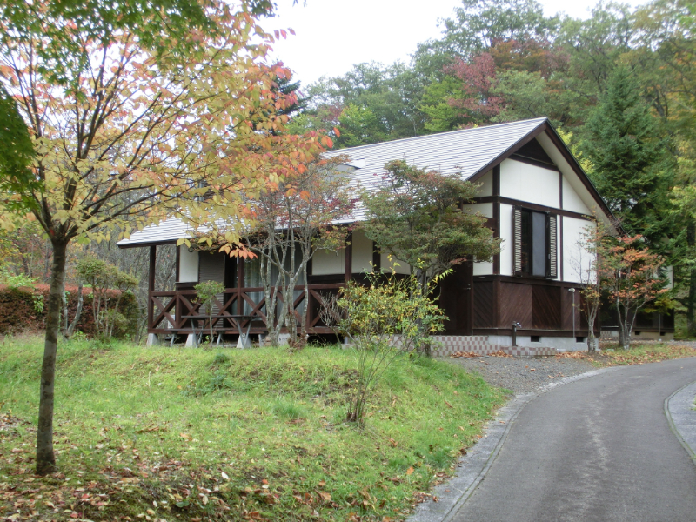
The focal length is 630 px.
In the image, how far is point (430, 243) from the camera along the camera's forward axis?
40.4 ft

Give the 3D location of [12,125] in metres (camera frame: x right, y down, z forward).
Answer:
(-2.02, -0.82, 3.79)

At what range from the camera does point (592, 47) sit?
110ft

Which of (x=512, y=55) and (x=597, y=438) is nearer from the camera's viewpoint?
(x=597, y=438)

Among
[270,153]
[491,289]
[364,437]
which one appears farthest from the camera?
[491,289]

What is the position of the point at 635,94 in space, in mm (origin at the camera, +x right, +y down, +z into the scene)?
(10525, -6099, 23047)

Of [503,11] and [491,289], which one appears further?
[503,11]

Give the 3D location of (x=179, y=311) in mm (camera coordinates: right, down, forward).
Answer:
(-4583, 1362, 17141)

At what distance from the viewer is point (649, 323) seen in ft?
82.2

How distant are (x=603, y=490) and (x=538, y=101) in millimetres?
27044

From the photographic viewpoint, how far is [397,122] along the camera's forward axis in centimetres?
3794

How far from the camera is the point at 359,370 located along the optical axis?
8391 millimetres

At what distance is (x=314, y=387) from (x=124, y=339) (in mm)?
10745

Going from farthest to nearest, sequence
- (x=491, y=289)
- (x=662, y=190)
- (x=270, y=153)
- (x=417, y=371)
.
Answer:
(x=662, y=190) → (x=491, y=289) → (x=417, y=371) → (x=270, y=153)

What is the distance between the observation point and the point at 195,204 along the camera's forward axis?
17.0 feet

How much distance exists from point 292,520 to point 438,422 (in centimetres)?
379

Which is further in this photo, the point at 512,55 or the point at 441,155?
the point at 512,55

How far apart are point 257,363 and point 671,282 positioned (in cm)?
1920

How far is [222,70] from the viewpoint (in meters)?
5.23

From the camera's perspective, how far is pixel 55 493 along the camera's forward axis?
4426mm

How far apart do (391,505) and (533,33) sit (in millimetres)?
36407

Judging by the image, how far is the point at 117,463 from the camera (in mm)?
5309

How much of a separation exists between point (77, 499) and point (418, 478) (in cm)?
342
